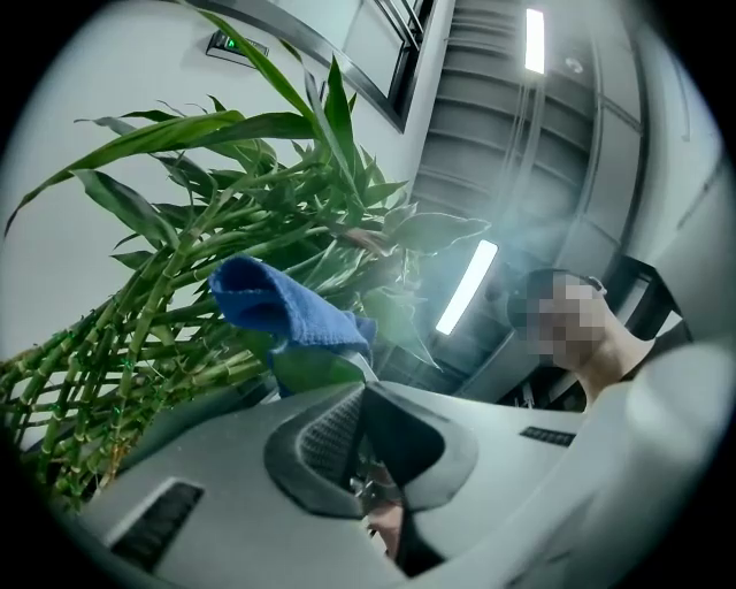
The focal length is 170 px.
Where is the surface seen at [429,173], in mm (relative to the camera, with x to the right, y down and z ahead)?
(830, -1641, 1992)

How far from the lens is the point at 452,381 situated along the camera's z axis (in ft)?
9.991

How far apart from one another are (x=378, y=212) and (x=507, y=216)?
228.2cm

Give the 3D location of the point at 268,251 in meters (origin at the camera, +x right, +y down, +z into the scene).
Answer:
(-0.172, -0.075, 0.271)

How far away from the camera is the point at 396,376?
3.766 metres

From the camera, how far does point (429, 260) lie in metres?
2.474

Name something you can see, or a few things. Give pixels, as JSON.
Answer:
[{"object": "cloth", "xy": [275, 305]}]

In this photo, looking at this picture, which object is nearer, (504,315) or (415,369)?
(504,315)

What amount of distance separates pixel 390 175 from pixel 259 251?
1764 mm

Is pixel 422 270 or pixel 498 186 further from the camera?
pixel 422 270

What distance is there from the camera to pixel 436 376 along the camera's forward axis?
10.485 feet

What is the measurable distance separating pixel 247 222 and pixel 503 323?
9.978 ft

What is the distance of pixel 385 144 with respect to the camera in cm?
122.7

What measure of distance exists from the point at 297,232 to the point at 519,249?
8.564ft

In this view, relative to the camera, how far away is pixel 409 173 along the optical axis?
1.893 metres

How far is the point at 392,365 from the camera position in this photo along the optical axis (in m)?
3.664

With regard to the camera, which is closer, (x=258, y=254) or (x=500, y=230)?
(x=258, y=254)

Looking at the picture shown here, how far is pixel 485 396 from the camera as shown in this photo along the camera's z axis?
2561mm
